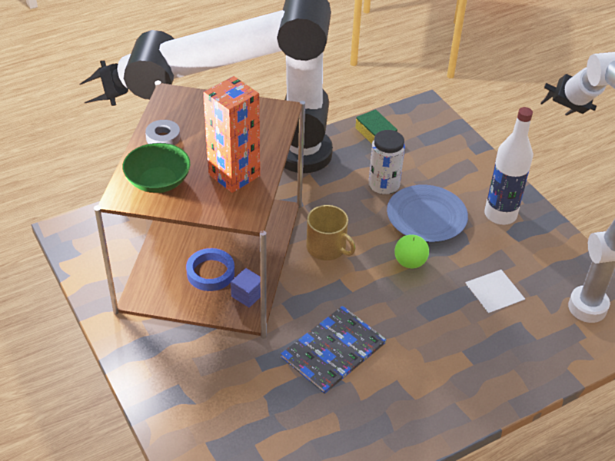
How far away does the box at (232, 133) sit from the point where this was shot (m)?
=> Approximately 1.70 m
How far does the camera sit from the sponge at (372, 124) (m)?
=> Approximately 2.38 m
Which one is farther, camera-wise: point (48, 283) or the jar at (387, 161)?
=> Point (48, 283)
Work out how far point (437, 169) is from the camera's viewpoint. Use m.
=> Approximately 2.32 m
